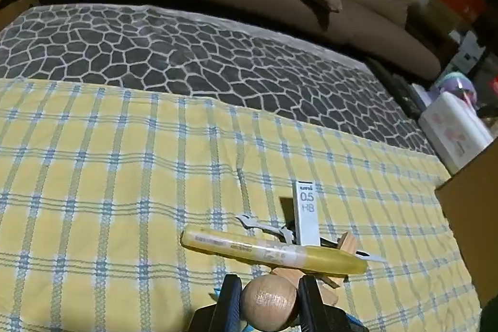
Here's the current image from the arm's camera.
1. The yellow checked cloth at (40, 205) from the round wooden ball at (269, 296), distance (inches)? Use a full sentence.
A string stretched from the yellow checked cloth at (40, 205) to the round wooden ball at (269, 296) would measure 7.0 inches.
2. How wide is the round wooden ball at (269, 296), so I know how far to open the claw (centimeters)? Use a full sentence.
To fit around the round wooden ball at (269, 296), the fingers should spread 2.1 centimeters.
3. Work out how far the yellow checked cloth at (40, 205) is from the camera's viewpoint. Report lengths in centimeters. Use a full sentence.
The z-distance from the camera to the yellow checked cloth at (40, 205) is 16.8 centimeters.
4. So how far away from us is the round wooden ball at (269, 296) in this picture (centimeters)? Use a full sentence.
The round wooden ball at (269, 296) lies at roughly 10.8 centimeters from the camera.
